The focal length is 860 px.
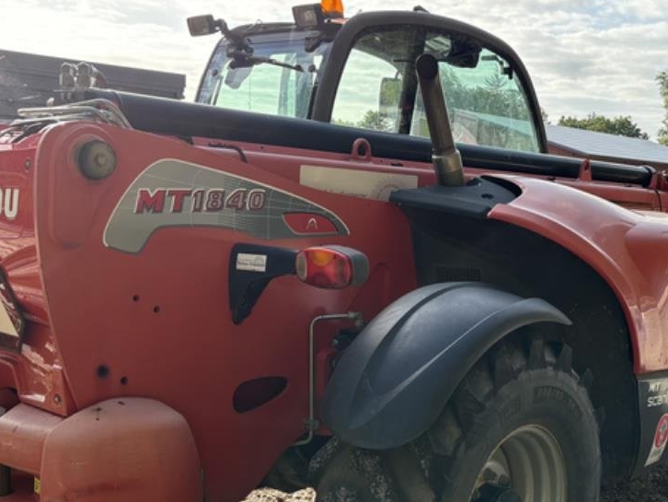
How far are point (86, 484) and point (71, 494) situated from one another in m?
0.05

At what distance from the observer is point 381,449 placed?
2.14 metres

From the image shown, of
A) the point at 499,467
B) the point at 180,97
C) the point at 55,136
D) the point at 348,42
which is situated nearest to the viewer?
the point at 55,136

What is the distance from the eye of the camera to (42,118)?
8.03 feet

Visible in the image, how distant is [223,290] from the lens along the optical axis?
2.43 m

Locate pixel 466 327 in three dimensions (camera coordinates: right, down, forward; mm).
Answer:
(354, 205, 2286)

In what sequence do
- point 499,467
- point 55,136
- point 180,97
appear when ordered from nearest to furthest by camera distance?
point 55,136, point 499,467, point 180,97

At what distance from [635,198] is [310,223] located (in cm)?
196

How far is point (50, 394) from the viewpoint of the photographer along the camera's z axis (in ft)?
7.72

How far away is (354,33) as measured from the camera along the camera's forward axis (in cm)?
357

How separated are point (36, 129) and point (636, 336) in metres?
1.91

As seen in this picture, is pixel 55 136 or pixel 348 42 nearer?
pixel 55 136

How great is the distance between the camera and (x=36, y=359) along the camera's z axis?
2420 mm

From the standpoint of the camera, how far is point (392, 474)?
7.14 feet

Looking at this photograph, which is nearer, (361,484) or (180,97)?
(361,484)

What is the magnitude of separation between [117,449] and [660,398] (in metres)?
1.85

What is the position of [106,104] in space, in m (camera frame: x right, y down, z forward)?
(-0.59, -0.38, 2.38)

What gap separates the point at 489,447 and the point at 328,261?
0.66 metres

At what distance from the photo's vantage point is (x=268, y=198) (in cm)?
253

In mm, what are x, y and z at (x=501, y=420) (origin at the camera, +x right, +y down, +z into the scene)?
(458, 463, 2302)

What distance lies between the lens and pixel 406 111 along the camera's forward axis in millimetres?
3719

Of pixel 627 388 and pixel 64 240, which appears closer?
pixel 64 240

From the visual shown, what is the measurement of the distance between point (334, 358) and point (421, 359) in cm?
52
